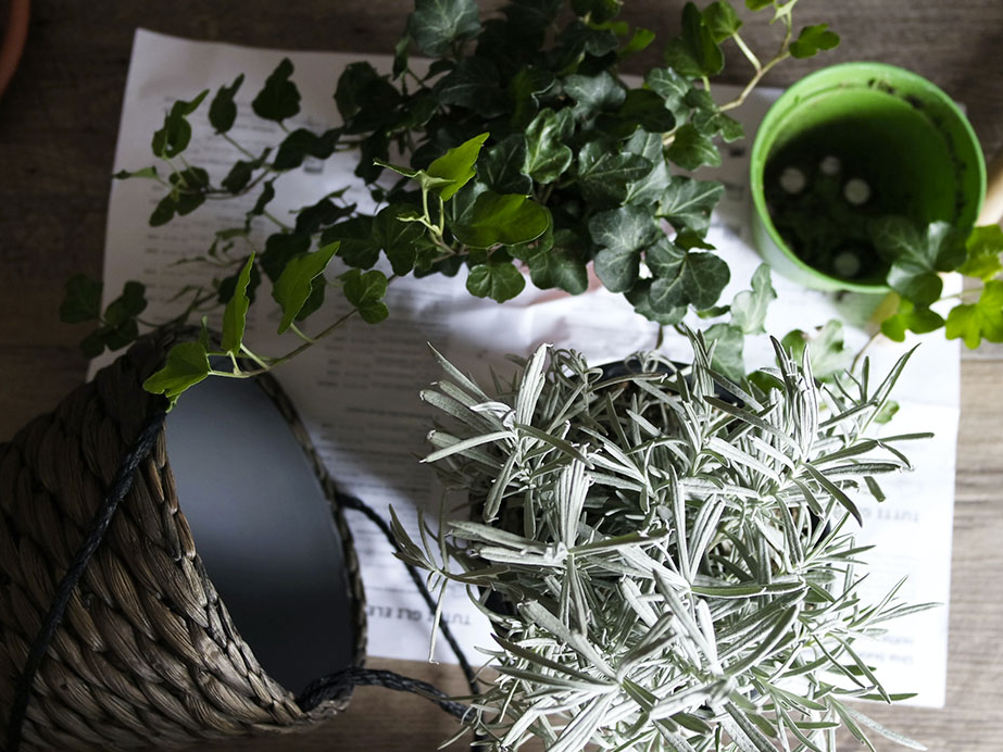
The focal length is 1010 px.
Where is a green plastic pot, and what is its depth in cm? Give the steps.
Pixel: (881, 149)
Edge pixels: (751, 180), (973, 133)
Size in pixels = sqrt((973 - 751)^2 + (180 - 133)^2) = 227 px
Actual size ≈ 12.1 cm
Depth = focal length * actual size / size in pixels = 1010 * 12.1 / 227 = 53.8 cm
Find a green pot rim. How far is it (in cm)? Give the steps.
Pixel: (785, 111)
Edge pixels: (753, 223), (944, 92)
Size in pixels = sqrt((944 - 753)^2 + (223 - 92)^2) = 232 px
Actual size ≈ 11.9 cm
Depth = focal length * actual size / size in pixels = 1010 * 11.9 / 232 = 51.8 cm
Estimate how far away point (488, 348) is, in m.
0.557
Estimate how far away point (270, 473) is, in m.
0.503
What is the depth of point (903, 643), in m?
0.550
